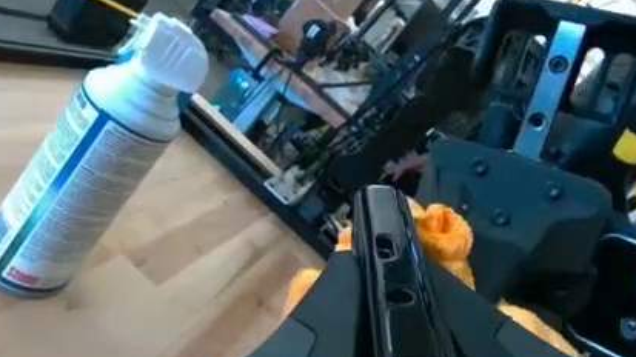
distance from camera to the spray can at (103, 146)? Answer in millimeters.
Its depth is about 306 mm.
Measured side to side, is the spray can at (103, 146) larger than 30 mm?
yes
